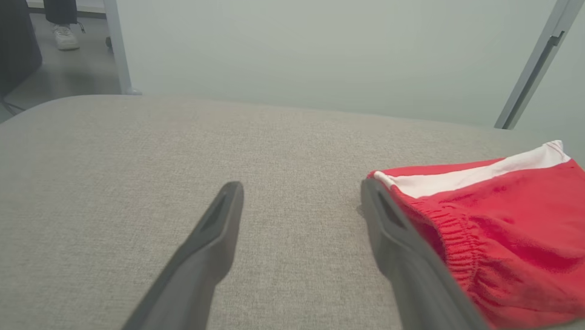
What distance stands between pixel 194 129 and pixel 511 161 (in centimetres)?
35.9

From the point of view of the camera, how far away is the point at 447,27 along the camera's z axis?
2.134ft

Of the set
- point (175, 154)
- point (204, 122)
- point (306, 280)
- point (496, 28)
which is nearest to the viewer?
point (306, 280)

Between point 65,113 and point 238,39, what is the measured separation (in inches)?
16.18

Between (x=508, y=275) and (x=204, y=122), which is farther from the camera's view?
(x=204, y=122)

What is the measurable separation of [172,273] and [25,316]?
0.564 ft

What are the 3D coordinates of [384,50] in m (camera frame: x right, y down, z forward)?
(0.213, -0.267, 0.682)

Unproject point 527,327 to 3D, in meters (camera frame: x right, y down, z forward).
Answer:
(0.150, 0.104, 0.176)

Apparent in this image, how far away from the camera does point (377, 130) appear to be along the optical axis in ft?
1.319

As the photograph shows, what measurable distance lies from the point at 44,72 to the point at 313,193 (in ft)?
5.954

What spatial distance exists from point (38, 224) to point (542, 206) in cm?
42.5

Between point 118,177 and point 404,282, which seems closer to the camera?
point 404,282

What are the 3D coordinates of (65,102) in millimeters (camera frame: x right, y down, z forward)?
(-295, -82, 393)

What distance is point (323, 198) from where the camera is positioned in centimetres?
26.4

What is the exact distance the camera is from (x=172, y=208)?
240mm

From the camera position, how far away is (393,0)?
0.624 m

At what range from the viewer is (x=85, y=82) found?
4.781 ft

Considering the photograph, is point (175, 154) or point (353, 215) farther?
point (175, 154)

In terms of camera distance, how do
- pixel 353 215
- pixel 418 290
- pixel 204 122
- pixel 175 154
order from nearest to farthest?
pixel 418 290, pixel 353 215, pixel 175 154, pixel 204 122

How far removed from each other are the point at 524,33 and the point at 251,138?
0.720m

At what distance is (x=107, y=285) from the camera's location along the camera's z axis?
185 millimetres

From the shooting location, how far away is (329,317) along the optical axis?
18.0 centimetres

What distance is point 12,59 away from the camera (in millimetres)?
959
